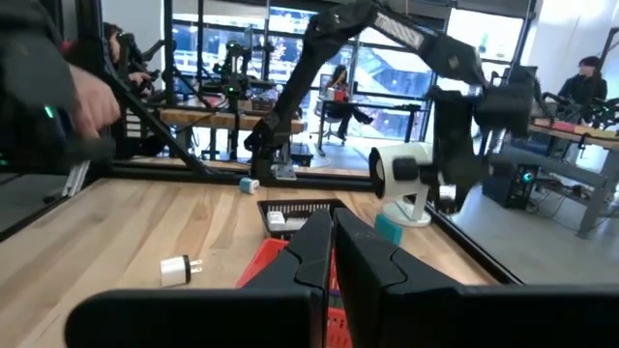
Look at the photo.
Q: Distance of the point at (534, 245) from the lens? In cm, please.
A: 236.5 cm.
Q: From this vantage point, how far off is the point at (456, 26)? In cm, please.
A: 418.9 cm.
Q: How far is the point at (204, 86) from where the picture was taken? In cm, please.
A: 237.4 cm.
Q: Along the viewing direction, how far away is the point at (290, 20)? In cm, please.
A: 403.6 cm.
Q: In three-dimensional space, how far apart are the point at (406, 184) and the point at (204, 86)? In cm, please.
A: 212.3 cm.
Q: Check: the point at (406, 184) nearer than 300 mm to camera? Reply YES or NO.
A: NO.
